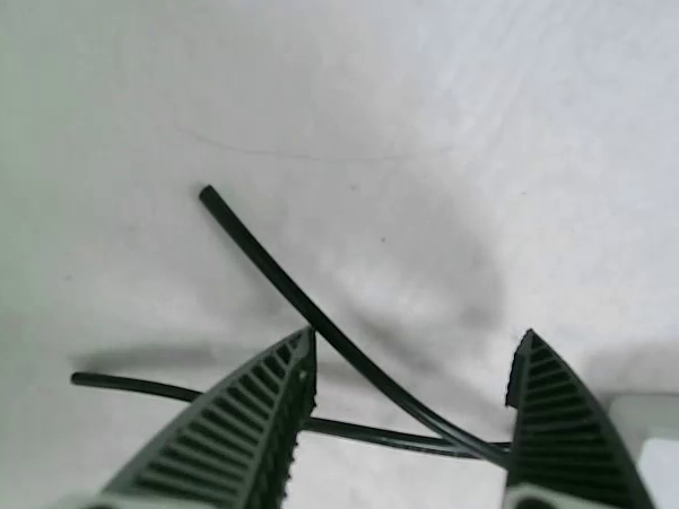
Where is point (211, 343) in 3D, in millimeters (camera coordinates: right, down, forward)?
(-33, 23, 134)

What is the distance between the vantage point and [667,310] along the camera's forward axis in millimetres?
125

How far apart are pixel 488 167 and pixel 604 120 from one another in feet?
0.084

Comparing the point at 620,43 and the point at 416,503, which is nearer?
the point at 620,43

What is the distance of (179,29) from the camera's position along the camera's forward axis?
0.107 metres

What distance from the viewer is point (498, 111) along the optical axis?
0.110 metres

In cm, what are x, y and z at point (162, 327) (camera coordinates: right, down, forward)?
(-4.6, 1.9, 13.3)

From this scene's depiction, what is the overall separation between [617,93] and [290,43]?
69 millimetres

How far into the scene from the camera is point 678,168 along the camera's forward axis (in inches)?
4.43

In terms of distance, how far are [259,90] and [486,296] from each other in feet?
0.235

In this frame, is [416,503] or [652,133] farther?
[416,503]

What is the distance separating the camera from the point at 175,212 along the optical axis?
121 millimetres

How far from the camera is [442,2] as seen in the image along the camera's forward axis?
0.339 ft

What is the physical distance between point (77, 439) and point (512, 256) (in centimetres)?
12.9

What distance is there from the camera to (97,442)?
0.148 metres

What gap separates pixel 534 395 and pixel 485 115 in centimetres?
5.9

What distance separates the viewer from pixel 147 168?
0.388ft

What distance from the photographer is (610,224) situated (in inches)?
4.63

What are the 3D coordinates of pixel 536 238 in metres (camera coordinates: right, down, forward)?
(0.046, -0.004, 0.120)

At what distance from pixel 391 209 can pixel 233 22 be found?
53mm
